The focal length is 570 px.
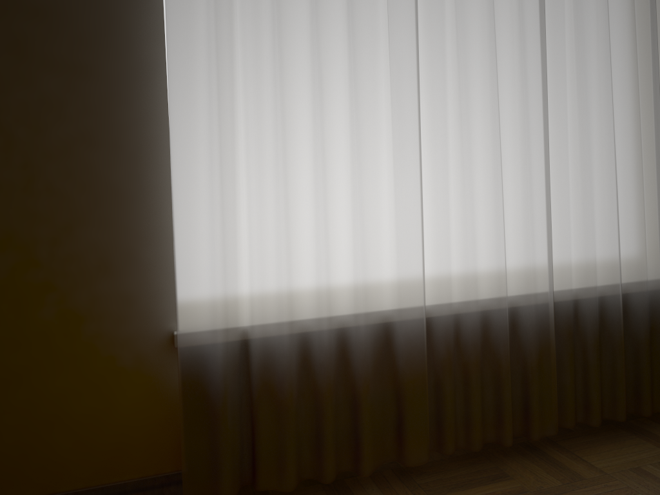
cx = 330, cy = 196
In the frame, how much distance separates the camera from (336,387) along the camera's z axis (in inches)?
63.3

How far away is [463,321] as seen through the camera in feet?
5.68

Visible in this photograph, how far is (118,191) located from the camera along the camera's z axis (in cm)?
151

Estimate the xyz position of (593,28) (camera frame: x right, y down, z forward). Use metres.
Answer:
(0.87, -0.56, 1.89)

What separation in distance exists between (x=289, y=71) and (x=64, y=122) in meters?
0.60

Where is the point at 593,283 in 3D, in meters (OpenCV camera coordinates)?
(0.85, 0.28, 1.85)

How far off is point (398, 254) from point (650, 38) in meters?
1.17

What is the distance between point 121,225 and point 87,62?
43cm

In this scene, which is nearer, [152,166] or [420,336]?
[152,166]

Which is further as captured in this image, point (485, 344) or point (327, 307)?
point (485, 344)

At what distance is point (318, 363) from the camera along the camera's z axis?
1.58 m

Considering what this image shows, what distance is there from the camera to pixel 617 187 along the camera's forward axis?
1.87 m

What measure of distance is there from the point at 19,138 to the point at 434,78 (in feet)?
3.76

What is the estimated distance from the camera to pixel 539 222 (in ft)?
5.89

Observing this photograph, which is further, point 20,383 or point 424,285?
point 424,285

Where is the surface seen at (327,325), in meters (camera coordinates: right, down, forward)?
(-0.01, 0.35, 1.57)

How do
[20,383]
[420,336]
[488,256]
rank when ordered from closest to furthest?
[20,383] → [420,336] → [488,256]

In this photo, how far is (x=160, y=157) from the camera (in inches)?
60.8

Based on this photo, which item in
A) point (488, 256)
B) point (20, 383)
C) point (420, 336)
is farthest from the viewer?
point (488, 256)

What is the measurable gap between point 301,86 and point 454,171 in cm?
53

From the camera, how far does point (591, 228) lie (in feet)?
6.05

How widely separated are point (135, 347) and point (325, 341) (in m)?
0.51

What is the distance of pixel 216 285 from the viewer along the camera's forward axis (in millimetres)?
1475
